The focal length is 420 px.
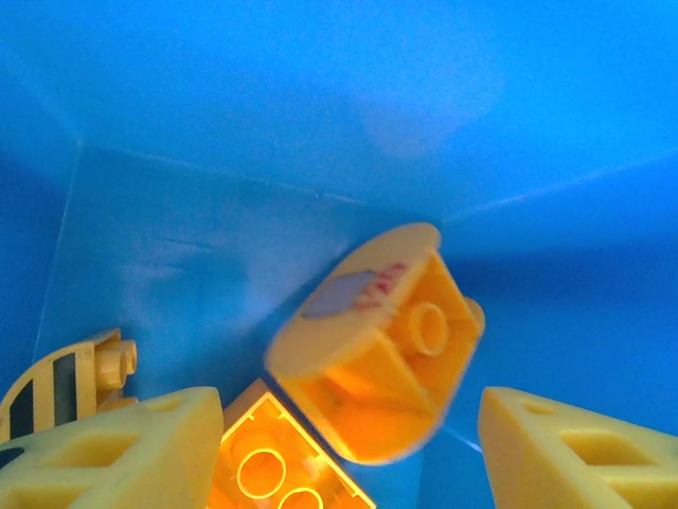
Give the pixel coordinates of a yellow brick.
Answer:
(371, 350)

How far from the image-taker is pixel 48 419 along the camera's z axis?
0.383 ft

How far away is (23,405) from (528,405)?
0.132 metres

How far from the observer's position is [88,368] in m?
0.124

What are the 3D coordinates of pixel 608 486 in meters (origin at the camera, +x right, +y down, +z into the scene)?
(0.035, 0.030, 0.054)

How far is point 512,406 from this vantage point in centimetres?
7.8

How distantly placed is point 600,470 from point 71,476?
0.243 ft

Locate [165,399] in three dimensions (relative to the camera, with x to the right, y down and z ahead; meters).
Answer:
(-0.035, 0.029, 0.082)

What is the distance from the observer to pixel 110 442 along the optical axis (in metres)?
0.071

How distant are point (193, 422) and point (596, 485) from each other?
66 mm

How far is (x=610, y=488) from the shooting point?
2.12 inches

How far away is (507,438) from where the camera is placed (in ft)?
0.255

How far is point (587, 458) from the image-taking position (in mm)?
71

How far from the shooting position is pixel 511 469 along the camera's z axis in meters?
0.076
